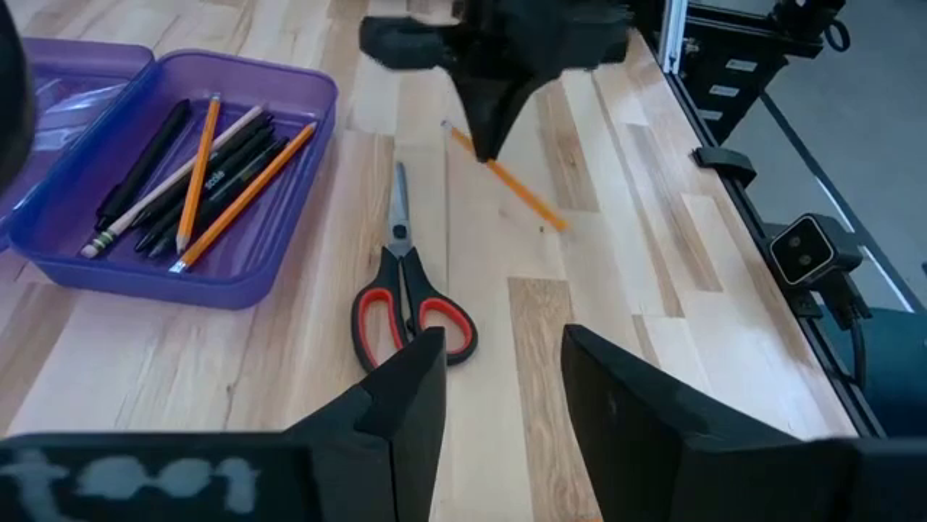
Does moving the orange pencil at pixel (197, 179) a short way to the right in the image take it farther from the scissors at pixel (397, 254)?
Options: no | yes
no
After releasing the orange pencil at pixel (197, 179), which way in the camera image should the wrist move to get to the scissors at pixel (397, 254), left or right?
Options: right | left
right
